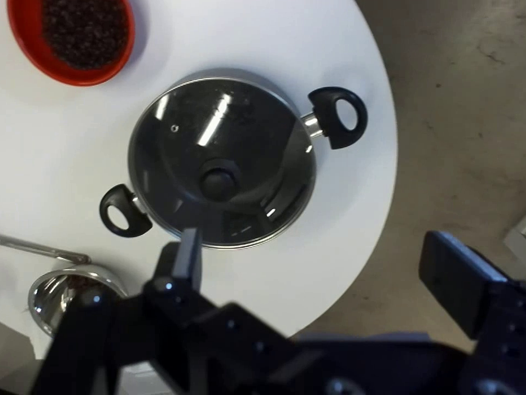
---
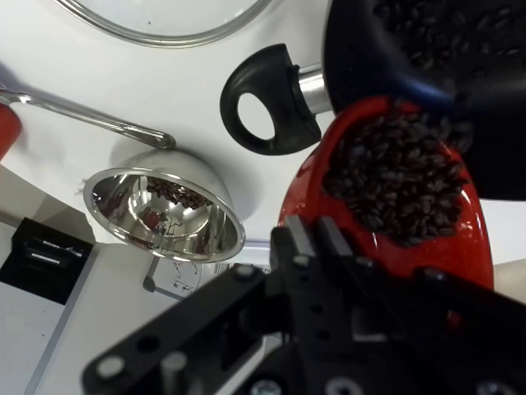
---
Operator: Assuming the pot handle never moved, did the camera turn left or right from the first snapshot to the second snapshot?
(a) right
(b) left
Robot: (b) left
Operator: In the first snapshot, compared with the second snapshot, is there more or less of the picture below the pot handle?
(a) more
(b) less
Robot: (b) less
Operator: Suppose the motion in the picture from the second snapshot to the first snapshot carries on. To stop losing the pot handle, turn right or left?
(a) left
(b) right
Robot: (a) left
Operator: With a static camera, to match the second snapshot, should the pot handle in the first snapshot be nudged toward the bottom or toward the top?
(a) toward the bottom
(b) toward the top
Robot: (b) toward the top
